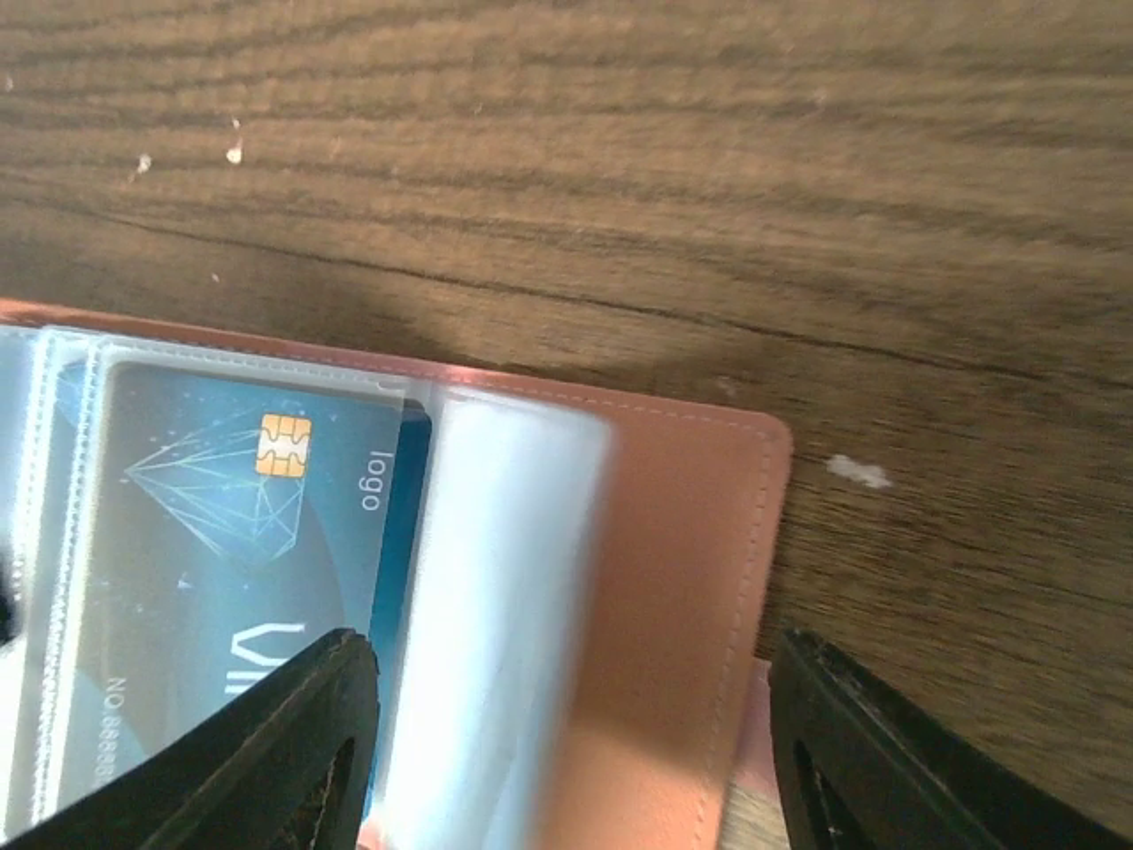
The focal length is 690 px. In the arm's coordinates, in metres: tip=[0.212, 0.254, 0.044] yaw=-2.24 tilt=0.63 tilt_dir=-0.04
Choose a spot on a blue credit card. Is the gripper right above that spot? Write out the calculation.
Blue credit card: pixel (241, 521)
Spot straight below the gripper: (641, 628)
Gap right in the picture ≈ -0.061 m
Gap up in the picture ≈ 0.019 m
Picture right, in the arm's axes = (cos(yaw), sin(yaw)) = (cos(-2.24), sin(-2.24)) = (-0.620, -0.784)
Picture up, in the arm's axes = (-sin(yaw), cos(yaw)) = (0.784, -0.620)
Move = gap right × picture right + gap up × picture up = -0.061 × (-0.620, -0.784) + 0.019 × (0.784, -0.620) = (0.053, 0.036) m
New position = tip + move = (0.212, 0.254) + (0.053, 0.036) = (0.265, 0.290) m
Length of the move = √(0.053² + 0.036²) = 0.064 m
Lined up (within 0.02 m)? 0.064 ≥ 0.02, so no
